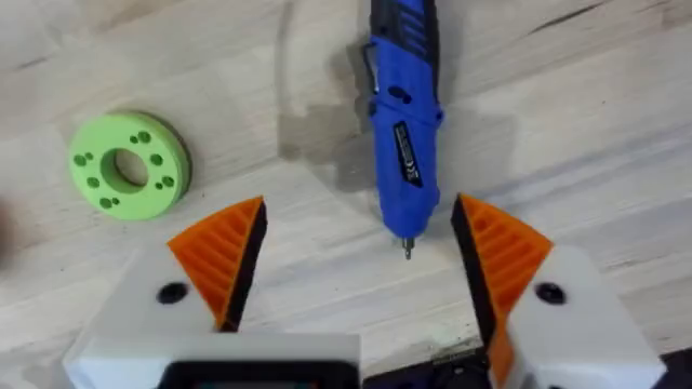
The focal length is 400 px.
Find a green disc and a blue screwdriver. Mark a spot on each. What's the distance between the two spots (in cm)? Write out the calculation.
Green disc: pixel (131, 165), depth ≈ 33.2 cm
Blue screwdriver: pixel (402, 120), depth ≈ 27.9 cm
Offset in the image plane ≈ 22.3 cm
Depth offset = 33.2 - 27.9 = 5.3 cm
Distance = √(offset in the image plane² + depth offset²) = √(22.3² + 5.3²) = 22.9 cm
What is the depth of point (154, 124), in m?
0.31
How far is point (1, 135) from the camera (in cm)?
32.6
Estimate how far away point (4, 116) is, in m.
0.32
